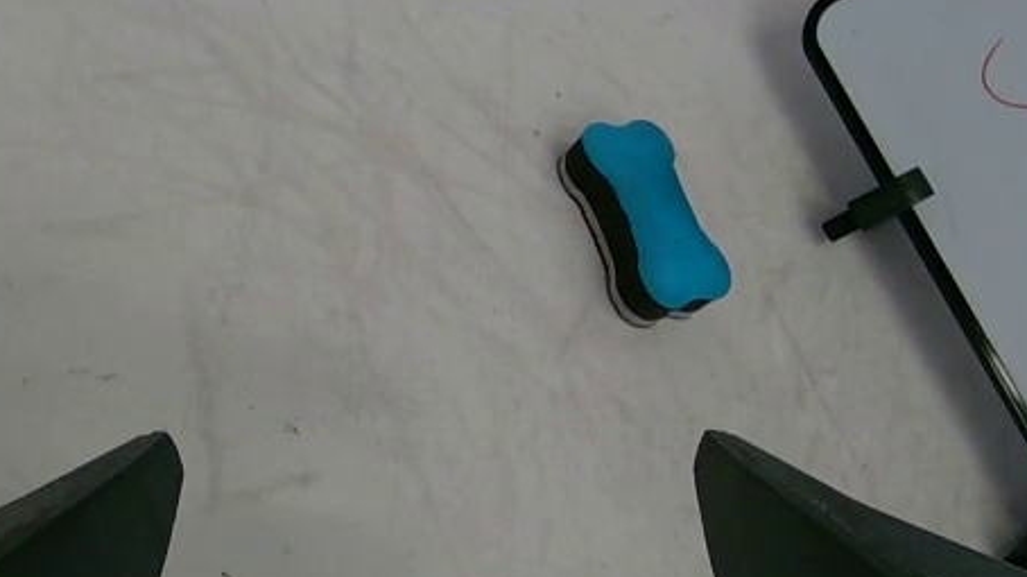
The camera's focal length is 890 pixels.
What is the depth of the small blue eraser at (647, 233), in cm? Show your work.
Real span: about 7.5 cm
Edge pixels: (595, 122), (685, 315)
Span in pixels = sqrt((685 - 595)^2 + (315 - 122)^2) = 213 px
Distance from the camera = focal length * real span / span in pixels = 890 * 7.5 / 213 = 31.3 cm
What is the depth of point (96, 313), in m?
0.239
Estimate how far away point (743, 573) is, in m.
0.129
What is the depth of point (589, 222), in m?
0.319
